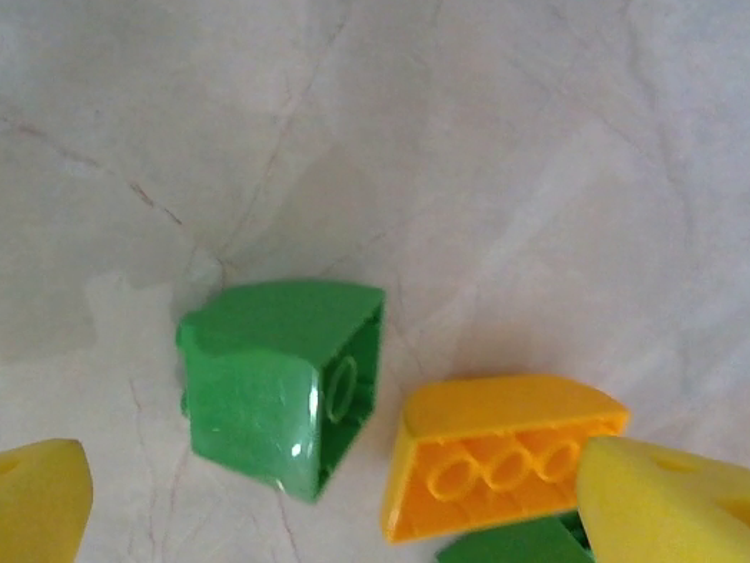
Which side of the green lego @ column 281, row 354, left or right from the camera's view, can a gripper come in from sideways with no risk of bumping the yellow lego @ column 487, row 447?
Left
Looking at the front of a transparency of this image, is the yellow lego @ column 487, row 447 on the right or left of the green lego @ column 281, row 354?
Right
